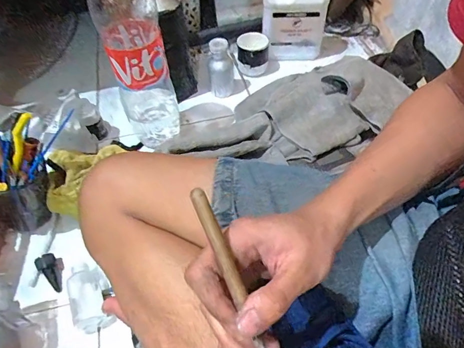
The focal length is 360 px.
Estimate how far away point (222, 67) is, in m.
0.676
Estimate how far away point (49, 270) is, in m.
0.476
